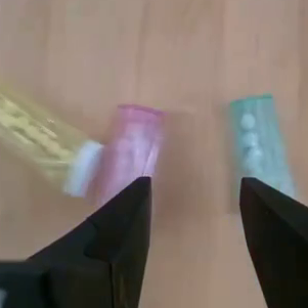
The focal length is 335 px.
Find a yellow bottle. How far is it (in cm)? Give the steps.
Location: (26, 136)
Edge pixels: (17, 152), (45, 108)
Apparent size = sqrt((45 - 17)**2 + (152 - 108)**2) = 52 px
Actual size ~ 2.5 cm
Depth = focal length * actual size / apparent size = 335 * 2.5 / 52 = 16.1 cm
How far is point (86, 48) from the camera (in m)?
0.170
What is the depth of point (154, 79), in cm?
17.5
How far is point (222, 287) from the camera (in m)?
0.173
